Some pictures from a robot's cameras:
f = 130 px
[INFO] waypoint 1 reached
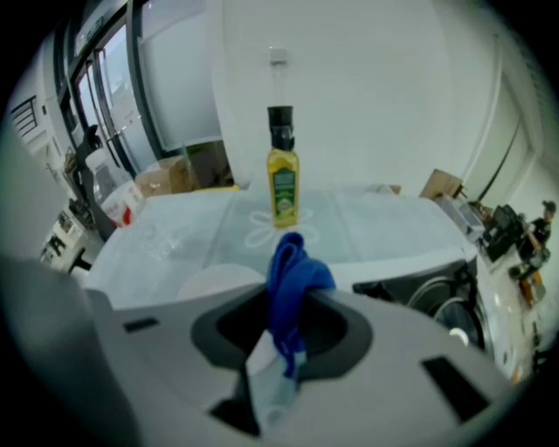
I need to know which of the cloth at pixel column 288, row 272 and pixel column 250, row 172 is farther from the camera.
pixel column 250, row 172
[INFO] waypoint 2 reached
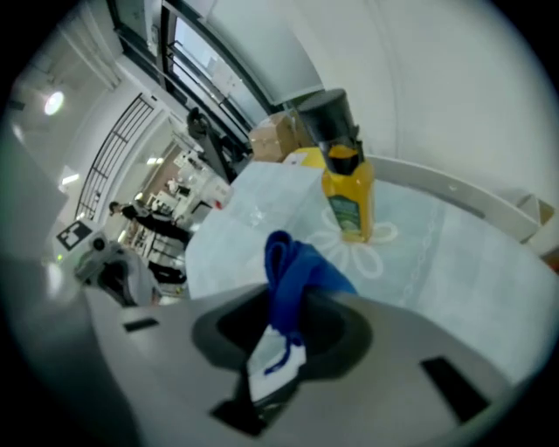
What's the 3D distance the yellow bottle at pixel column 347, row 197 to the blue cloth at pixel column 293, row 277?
9.0 cm
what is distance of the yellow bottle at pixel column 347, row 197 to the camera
12.1 cm
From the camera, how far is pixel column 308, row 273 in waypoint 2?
9.6 cm
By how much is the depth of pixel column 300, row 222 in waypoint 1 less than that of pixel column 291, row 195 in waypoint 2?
7.7 cm
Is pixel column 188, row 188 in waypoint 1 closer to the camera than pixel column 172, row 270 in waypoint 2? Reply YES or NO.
YES
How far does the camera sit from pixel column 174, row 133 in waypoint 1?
95.4 cm
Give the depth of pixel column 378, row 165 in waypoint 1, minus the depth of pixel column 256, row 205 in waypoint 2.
37.8 cm
